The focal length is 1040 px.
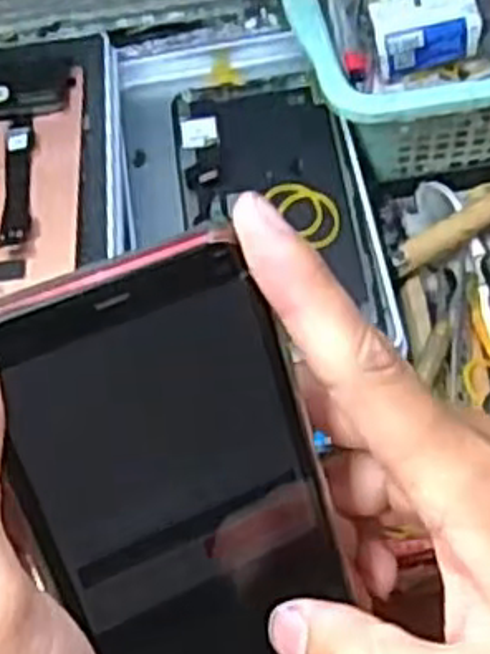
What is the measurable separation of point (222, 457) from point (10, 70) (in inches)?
10.09

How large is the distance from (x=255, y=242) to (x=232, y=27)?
285 millimetres

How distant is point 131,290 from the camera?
0.245m

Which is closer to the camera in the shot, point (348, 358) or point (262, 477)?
point (348, 358)

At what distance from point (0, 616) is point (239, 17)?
0.361 m

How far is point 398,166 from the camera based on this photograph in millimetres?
464

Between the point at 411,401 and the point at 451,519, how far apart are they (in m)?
0.031

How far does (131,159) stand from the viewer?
1.550 ft

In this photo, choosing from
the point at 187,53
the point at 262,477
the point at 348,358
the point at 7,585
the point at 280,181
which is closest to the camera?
the point at 7,585

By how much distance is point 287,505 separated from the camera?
274mm

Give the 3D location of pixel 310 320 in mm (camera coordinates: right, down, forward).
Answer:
(16, -1, 245)

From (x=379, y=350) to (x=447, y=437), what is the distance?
0.089 feet

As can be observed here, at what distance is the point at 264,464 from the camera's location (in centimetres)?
26.9

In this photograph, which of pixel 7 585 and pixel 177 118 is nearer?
pixel 7 585

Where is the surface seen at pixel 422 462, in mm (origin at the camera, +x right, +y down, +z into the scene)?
(43, 33, 249)

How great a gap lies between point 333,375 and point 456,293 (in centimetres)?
19.7

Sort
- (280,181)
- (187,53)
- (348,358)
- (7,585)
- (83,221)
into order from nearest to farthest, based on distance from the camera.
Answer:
(7,585) → (348,358) → (83,221) → (280,181) → (187,53)

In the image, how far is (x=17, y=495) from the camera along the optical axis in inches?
9.65

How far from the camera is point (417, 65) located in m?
0.470

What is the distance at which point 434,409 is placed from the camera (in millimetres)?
249

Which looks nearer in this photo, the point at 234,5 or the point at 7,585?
the point at 7,585

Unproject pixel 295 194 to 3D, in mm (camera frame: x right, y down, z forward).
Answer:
(21, -55, 440)

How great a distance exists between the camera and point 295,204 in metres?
0.442
